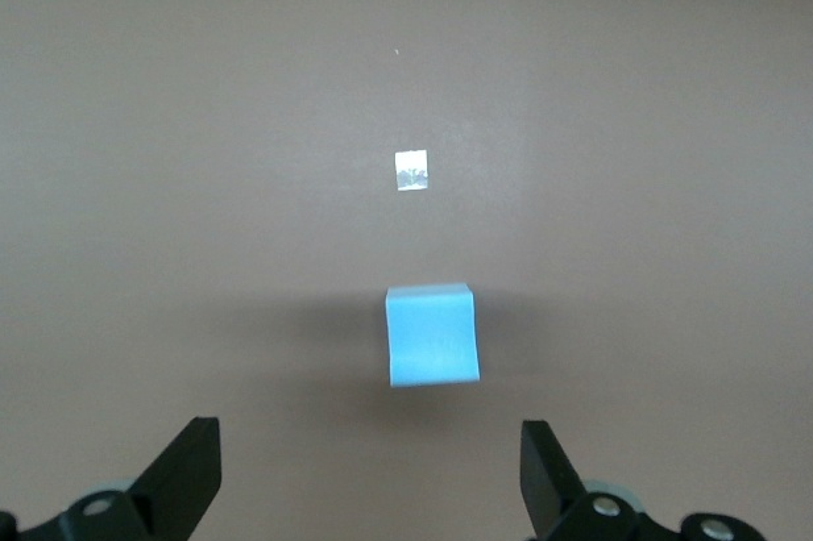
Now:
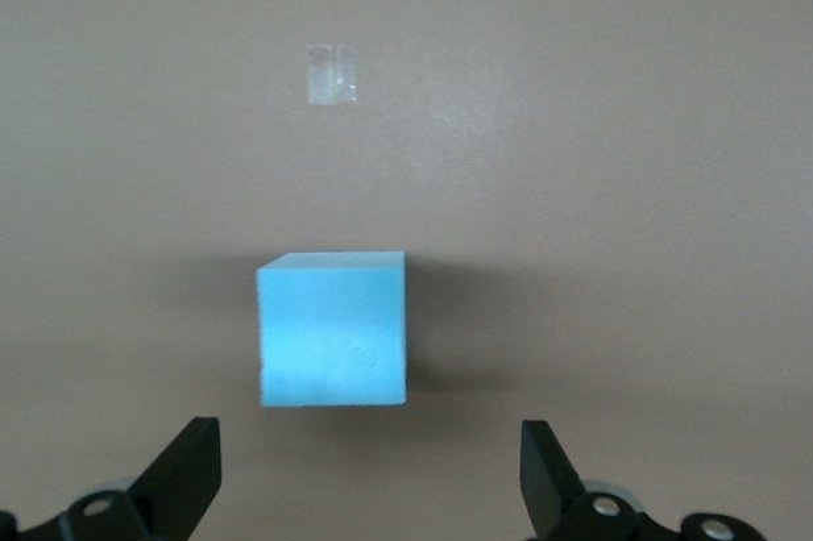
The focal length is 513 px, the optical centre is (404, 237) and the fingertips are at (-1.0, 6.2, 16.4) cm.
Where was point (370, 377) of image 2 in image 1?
[458, 363]
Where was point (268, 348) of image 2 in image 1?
[393, 347]
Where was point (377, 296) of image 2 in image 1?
[457, 313]
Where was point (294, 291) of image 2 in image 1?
[407, 311]
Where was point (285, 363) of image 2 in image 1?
[404, 356]
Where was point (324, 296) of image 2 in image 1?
[424, 313]
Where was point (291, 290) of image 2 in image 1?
[405, 310]
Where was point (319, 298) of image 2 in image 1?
[421, 314]
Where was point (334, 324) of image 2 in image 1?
[431, 331]
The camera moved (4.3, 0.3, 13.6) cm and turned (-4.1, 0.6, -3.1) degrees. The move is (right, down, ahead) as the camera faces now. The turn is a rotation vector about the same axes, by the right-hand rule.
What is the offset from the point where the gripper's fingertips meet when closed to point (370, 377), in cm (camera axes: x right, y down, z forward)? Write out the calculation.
In image 1: (458, 363)
Lens distortion: small
Without the rotation = (458, 363) rotated by (4.1, -0.6, 3.1) degrees = (446, 327)
Parallax in x = 446 - 370 = 76 px
Pixels from centre = 446 - 404 = 42 px
Depth = (focal length * move right - pixels from centre * move ahead) / parallax = (513 * 4.3 - 42 * 13.6) / 76 = (2205.9 - 571.2) / 76 = 1634.7 / 76 = 21.5 cm
Right of the camera = (x - centre x) * depth / focal length = (370 - 404) * 21.5 / 513 = -1.4 cm
Down from the camera = (y - centre y) * depth / focal length = (377 - 237) * 21.5 / 513 = 5.9 cm
Offset = (right, down, depth) - fingertips = (-1.4, 5.9, 21.5) - (-1.0, 6.2, 16.4) = (-0.4, -0.3, 5.1) cm
Between the fingers? no
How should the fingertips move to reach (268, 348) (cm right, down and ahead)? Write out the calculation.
In image 1: (393, 347)
Lens distortion: small
Without the rotation = (393, 347) rotated by (4.1, -0.6, 3.1) degrees = (383, 308)
Parallax in x = 383 - 268 = 115 px
Pixels from centre = 383 - 404 = -21 px
Depth = (focal length * move right - pixels from centre * move ahead) / parallax = (513 * 4.3 - (-21) * 13.6) / 115 = (2205.9 - (-285.6)) / 115 = 2491.5 / 115 = 21.7 cm
Right of the camera = (x - centre x) * depth / focal length = (268 - 404) * 21.7 / 513 = -5.8 cm
Down from the camera = (y - centre y) * depth / focal length = (348 - 237) * 21.7 / 513 = 4.7 cm
Offset = (right, down, depth) - fingertips = (-5.8, 4.7, 21.7) - (-1.0, 6.2, 16.4) = (-4.8, -1.5, 5.3) cm
Between the fingers? no
